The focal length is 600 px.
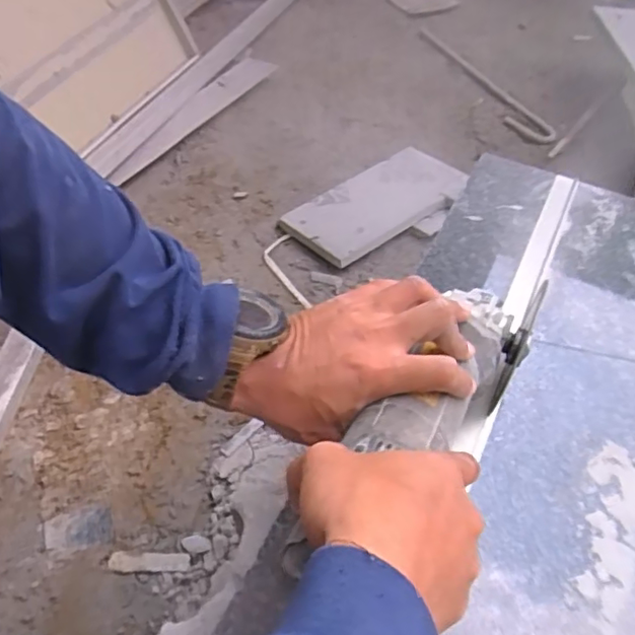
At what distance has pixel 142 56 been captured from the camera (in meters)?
1.093

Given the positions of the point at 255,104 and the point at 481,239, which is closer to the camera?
the point at 481,239

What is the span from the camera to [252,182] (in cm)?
99.2

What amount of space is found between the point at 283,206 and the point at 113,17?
477 millimetres

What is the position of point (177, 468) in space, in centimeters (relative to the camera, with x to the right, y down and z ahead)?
(-15.2, 16.3, 65.0)

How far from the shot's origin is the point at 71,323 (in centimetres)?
30.4

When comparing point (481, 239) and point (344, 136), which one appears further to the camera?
point (344, 136)

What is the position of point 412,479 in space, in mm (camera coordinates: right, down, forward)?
(41, 71, 262)

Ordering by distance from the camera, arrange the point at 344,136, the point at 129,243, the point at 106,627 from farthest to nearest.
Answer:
the point at 344,136 > the point at 106,627 > the point at 129,243

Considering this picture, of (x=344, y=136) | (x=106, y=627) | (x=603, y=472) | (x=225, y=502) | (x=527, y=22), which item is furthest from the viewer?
(x=527, y=22)

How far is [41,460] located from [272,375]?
16.95 inches

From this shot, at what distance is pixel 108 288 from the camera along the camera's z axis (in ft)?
0.990

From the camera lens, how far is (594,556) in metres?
0.387

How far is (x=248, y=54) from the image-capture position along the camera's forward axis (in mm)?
1235

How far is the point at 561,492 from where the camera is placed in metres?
0.414

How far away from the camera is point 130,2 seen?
1.087 meters

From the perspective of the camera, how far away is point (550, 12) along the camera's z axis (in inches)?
54.64

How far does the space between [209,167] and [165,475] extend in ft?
1.817

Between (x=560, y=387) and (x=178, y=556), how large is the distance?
15.48 inches

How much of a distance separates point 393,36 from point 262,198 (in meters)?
0.616

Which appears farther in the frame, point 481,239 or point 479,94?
point 479,94

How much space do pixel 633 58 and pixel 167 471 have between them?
1075 mm

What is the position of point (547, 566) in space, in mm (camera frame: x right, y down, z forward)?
(146, 158, 383)
